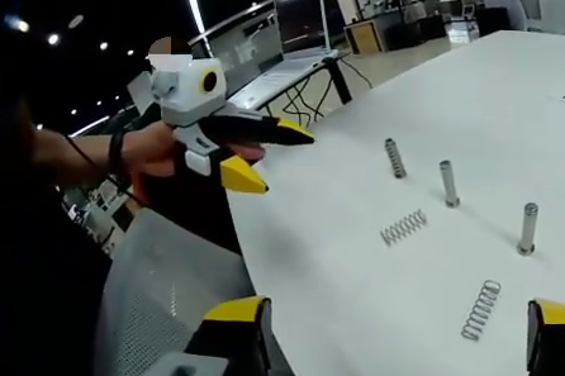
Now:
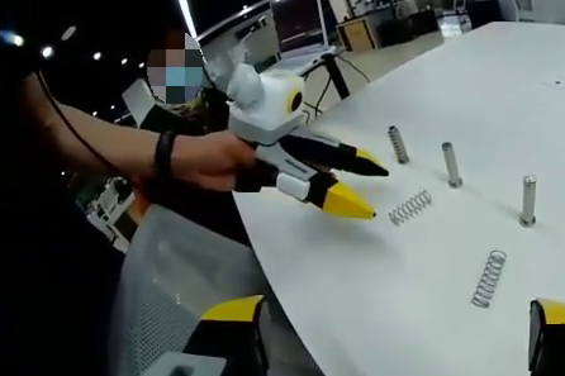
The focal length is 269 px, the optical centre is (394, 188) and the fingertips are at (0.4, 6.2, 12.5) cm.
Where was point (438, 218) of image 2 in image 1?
[433, 239]
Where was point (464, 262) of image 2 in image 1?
[457, 288]
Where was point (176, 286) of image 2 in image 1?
[163, 293]
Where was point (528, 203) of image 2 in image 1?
[528, 231]
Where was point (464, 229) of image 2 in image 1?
[458, 254]
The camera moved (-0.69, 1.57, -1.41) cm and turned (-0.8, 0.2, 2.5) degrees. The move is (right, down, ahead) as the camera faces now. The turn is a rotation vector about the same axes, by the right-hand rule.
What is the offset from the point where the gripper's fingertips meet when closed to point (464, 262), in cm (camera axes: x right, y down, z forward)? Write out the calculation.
In image 1: (457, 288)
Lens distortion: too large to triangulate
Depth ~ 24.3 cm
Right of the camera ~ 6.6 cm
Down from the camera ~ 7.1 cm
From the fingertips = (right, down, depth) - fingertips = (6.6, 7.1, 24.3) - (0.4, 6.2, 12.5) = (6.2, 0.9, 11.8) cm
Between the fingers? no
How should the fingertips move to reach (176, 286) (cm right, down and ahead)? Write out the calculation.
In image 1: (163, 293)
Lens distortion: too large to triangulate
Depth ~ 21.0 cm
Right of the camera ~ -24.3 cm
Down from the camera ~ 11.0 cm
From the fingertips = (right, down, depth) - fingertips = (-24.3, 11.0, 21.0) - (0.4, 6.2, 12.5) = (-24.7, 4.8, 8.5) cm
Between the fingers? no
